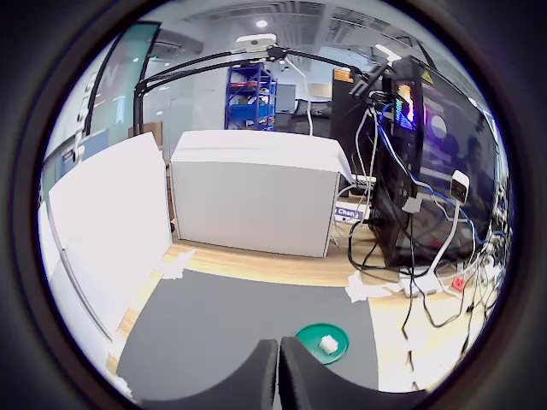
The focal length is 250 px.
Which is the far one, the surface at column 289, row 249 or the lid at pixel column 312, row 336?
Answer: The more distant is the surface at column 289, row 249.
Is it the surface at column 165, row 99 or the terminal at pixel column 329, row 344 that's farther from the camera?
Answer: The more distant is the surface at column 165, row 99.
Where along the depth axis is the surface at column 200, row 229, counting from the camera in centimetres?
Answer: Around 52.4 centimetres.
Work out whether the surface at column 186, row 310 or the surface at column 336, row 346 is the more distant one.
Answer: The surface at column 186, row 310 is deeper.
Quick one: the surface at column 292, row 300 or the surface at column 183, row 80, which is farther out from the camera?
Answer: The surface at column 183, row 80, by depth.
